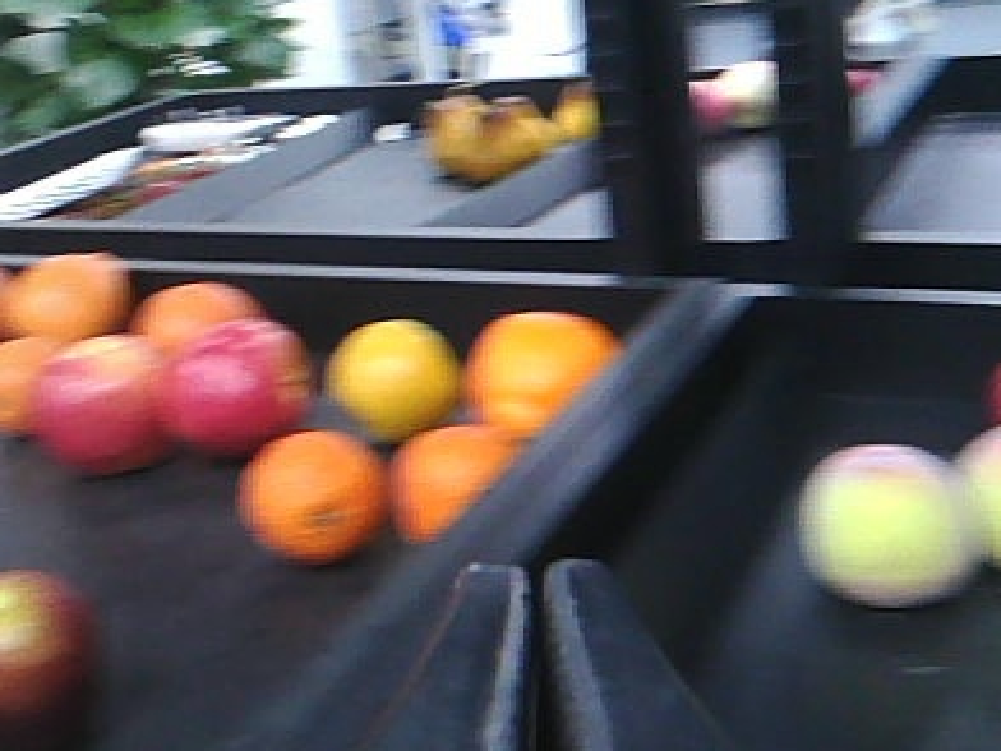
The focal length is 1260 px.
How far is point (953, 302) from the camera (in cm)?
80.8
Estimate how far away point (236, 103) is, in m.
2.02
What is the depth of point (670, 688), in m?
0.09
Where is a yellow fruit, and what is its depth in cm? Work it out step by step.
Pixel: (391, 371)
Opposite edges: (355, 418), (438, 335)
Span in the image = sqrt((438 - 355)^2 + (418 - 335)^2) = 117 px
Actual span ≈ 7.9 cm
Depth = focal length * actual span / span in the image = 1260 * 7.9 / 117 = 85.1 cm
